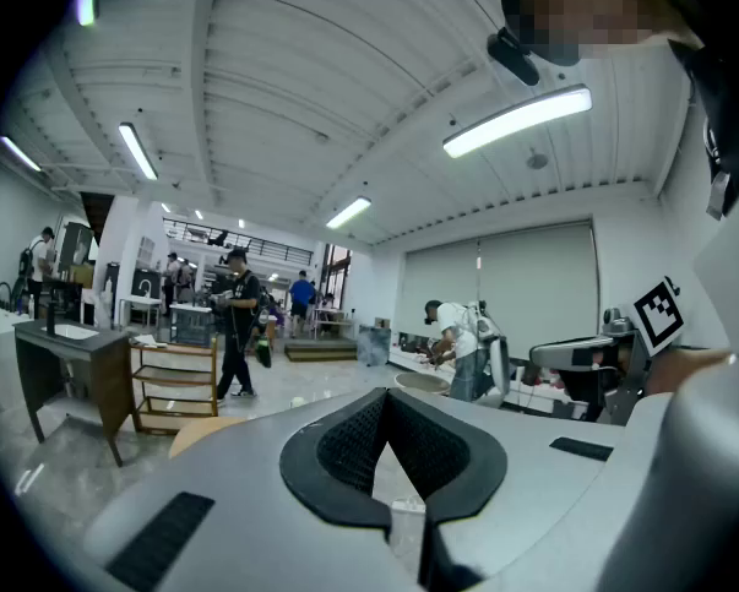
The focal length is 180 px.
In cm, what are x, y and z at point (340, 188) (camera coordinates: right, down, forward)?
(-41.5, -147.7, 232.7)

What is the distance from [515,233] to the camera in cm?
223.8

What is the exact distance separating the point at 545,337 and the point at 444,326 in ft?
5.568

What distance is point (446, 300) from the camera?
311.8 cm

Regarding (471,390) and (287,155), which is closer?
(471,390)

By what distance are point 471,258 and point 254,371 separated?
3.855m

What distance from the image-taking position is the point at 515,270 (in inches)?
87.35

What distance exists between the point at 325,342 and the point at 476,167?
406.2 cm

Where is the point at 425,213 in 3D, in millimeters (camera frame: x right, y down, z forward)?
(932, -1382, 2868)

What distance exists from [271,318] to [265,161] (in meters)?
2.570

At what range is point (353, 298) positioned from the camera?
511.4 cm

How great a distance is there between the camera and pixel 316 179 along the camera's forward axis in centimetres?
229.4

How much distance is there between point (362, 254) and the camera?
4.655 metres

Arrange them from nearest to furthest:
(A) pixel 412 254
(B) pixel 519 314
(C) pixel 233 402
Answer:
(C) pixel 233 402
(B) pixel 519 314
(A) pixel 412 254

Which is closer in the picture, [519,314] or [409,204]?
[519,314]

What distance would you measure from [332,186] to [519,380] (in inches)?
144.97

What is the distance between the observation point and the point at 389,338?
3.767 m

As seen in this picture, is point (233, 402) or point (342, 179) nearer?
point (233, 402)

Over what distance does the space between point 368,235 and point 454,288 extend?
88.58 inches

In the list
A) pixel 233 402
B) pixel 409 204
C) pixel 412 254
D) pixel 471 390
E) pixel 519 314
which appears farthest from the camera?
pixel 412 254

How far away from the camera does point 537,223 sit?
179.4cm

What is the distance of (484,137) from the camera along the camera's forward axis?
0.963 m

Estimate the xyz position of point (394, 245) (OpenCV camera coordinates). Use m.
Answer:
(0.540, -1.123, 4.017)
